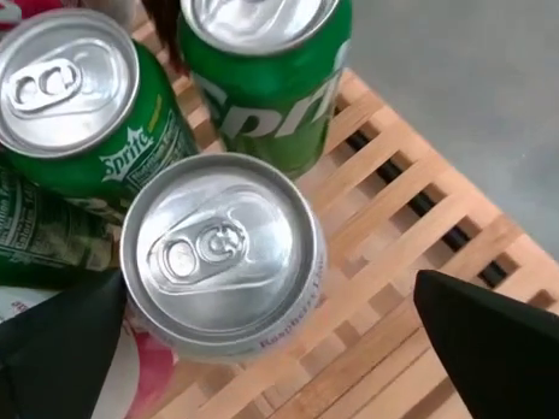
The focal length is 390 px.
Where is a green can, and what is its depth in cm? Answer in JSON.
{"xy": [264, 48], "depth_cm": 12.4}
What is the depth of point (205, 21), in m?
0.129
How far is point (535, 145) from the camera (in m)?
1.190
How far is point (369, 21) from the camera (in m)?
1.369
